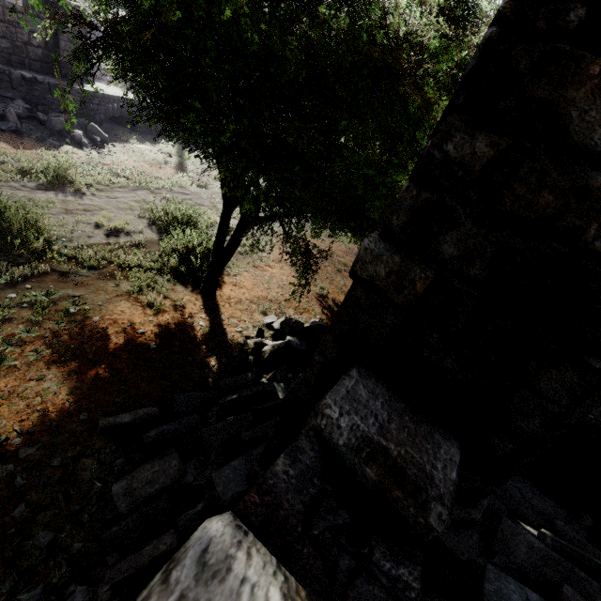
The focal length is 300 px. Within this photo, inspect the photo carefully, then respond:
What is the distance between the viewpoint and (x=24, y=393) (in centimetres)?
389

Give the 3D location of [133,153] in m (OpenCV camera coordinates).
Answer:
(-7.38, -6.50, 13.30)

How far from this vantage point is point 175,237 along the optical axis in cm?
782

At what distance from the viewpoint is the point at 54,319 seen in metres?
4.98

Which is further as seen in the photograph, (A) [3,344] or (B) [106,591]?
(A) [3,344]

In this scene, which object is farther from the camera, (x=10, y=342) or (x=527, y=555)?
(x=10, y=342)

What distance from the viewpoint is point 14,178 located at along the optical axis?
8078mm

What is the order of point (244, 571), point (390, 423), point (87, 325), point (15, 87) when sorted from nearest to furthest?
point (244, 571) < point (390, 423) < point (87, 325) < point (15, 87)

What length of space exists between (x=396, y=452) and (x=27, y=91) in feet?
57.8

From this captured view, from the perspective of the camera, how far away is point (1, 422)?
3.53m

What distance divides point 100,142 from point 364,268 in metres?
15.7

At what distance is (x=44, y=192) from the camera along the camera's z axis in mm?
8070

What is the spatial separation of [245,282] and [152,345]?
133 inches

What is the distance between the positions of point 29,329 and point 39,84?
13.1 meters

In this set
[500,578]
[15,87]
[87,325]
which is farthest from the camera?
[15,87]

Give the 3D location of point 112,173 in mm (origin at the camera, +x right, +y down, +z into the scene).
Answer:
(-6819, -4608, 10883)

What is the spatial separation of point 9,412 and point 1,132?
11752 millimetres

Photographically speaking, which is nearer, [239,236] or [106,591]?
[106,591]

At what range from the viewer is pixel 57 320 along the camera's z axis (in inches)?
196

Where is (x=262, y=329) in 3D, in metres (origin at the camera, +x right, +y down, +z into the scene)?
(-0.83, 0.63, 6.59)

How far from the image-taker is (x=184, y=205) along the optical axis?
8.82m

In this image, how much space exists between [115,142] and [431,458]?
677 inches

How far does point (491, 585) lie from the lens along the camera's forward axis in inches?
105
